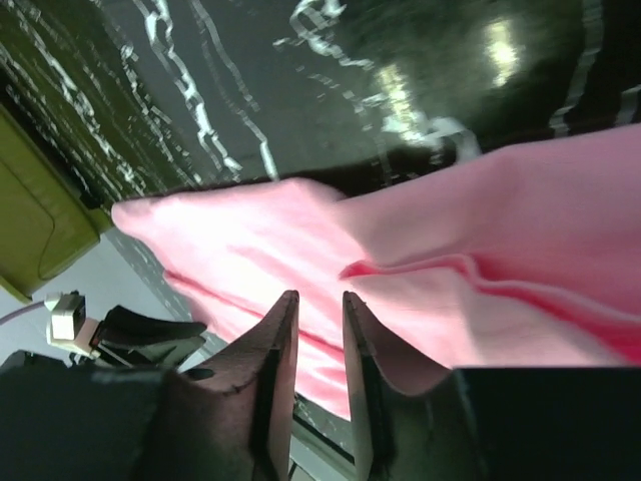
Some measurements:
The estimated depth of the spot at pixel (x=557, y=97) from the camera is 9 cm.
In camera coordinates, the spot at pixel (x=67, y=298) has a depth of 47 cm.
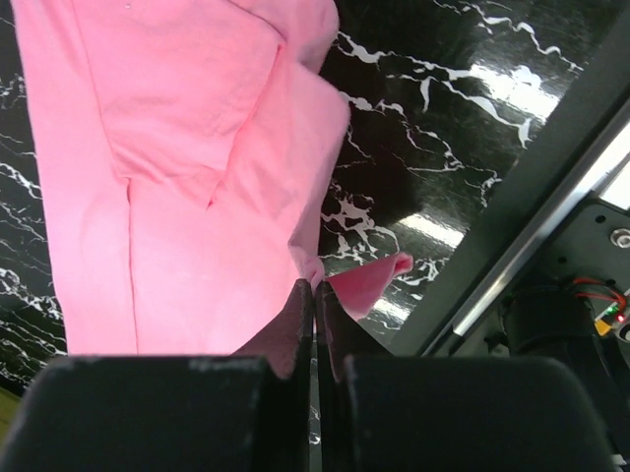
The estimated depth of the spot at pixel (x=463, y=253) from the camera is 33 cm.
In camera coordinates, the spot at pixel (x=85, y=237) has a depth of 45 cm.
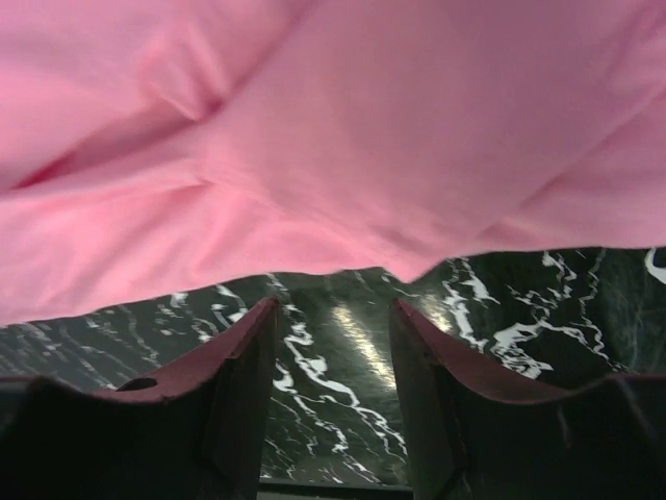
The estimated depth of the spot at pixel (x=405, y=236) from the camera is 18 cm.
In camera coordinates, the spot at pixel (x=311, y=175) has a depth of 18 cm.
